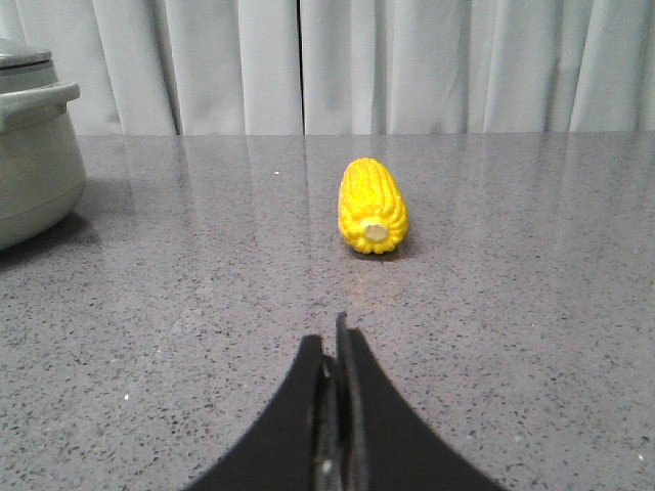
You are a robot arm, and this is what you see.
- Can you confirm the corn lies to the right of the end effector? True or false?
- true
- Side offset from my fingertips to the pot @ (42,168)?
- 0.221 meters left
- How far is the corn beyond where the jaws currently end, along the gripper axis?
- 0.248 meters
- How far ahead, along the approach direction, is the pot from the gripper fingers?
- 0.282 meters
